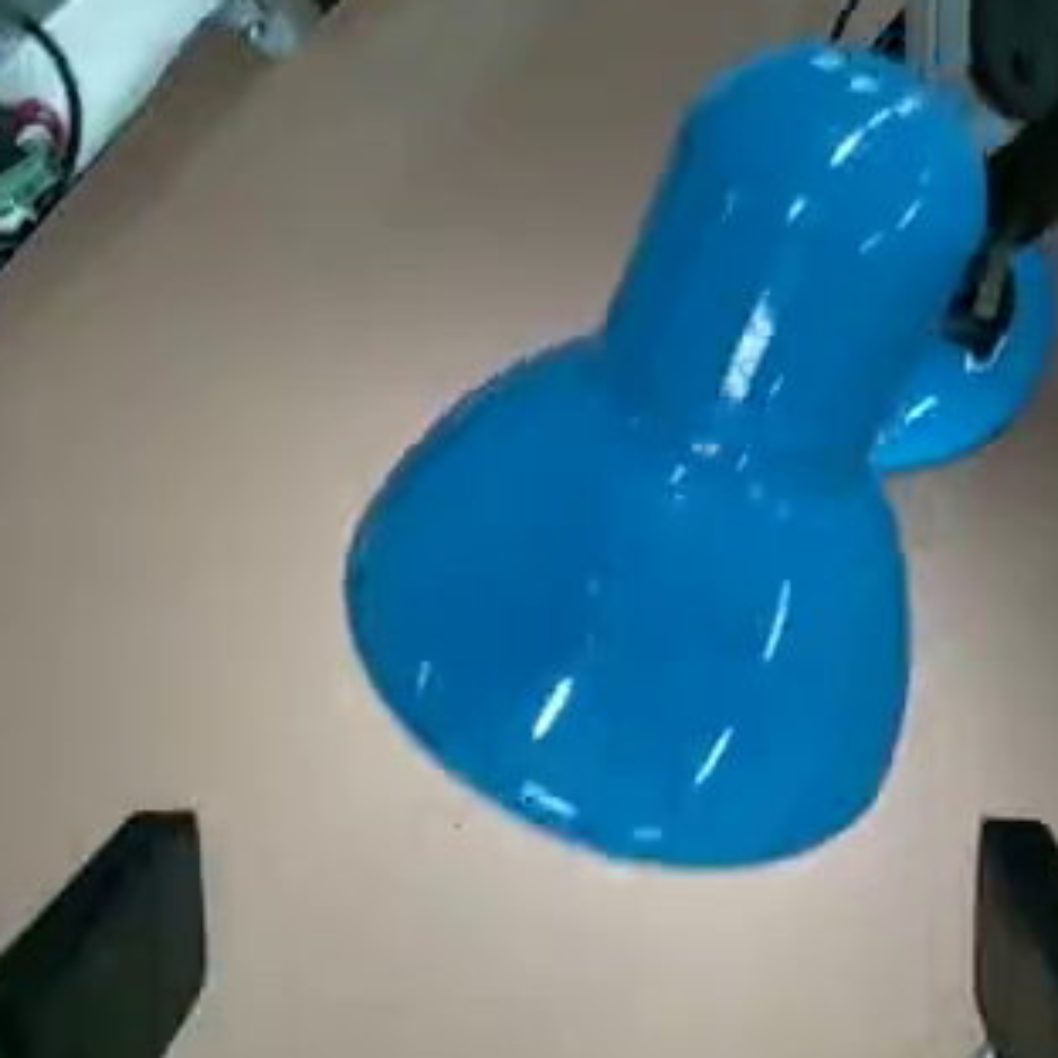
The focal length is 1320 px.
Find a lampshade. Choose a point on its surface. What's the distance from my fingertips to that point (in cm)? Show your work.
Where the fingertips would meet: at (597, 835), depth ≈ 15.6 cm
Lampshade: at (679, 595), depth ≈ 22.7 cm
Forward = object depth - fingertip depth = 22.7 - 15.6 = 7.1 cm
Right of the fingertips ≈ 1.0 cm
Down from the fingertips ≈ -1.8 cm
Straight-line distance = √(forward² + right² + down²) = √(7.1² + 1.0² + (-1.8)²) = 7.4 cm
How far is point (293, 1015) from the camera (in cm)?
50.3
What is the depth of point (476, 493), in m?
0.24
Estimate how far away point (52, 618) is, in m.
0.53
